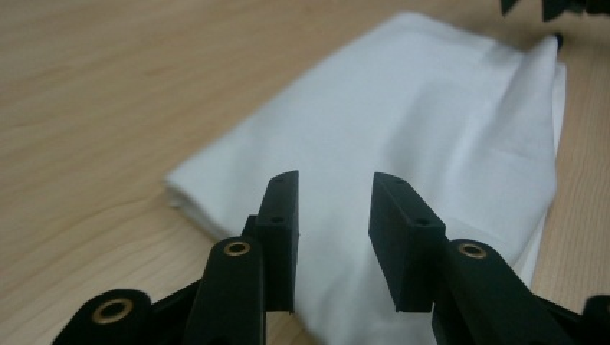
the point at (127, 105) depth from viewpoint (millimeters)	223
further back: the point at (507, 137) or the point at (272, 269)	point at (507, 137)
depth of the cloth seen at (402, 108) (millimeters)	232
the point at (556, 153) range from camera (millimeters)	224
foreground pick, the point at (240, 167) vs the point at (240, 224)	point at (240, 224)
